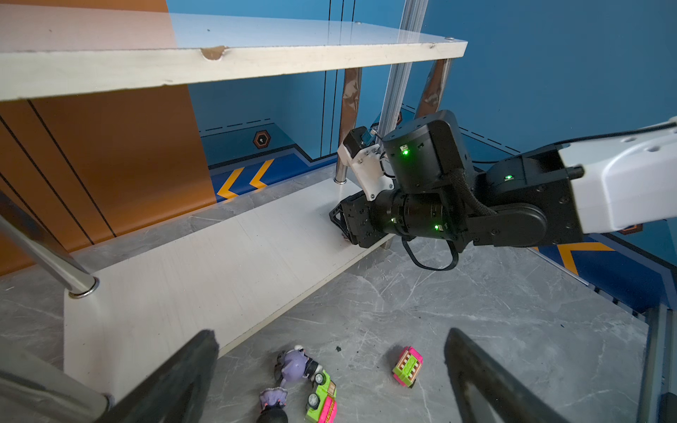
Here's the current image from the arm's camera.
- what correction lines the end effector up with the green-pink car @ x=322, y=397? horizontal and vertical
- About 0.8 cm to the left and 23.5 cm down.
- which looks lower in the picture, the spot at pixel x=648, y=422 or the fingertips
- The spot at pixel x=648, y=422 is lower in the picture.
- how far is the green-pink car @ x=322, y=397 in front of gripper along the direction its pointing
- About 9.9 cm.
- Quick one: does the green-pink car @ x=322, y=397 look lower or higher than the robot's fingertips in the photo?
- In the photo, the green-pink car @ x=322, y=397 appears lower than the robot's fingertips.
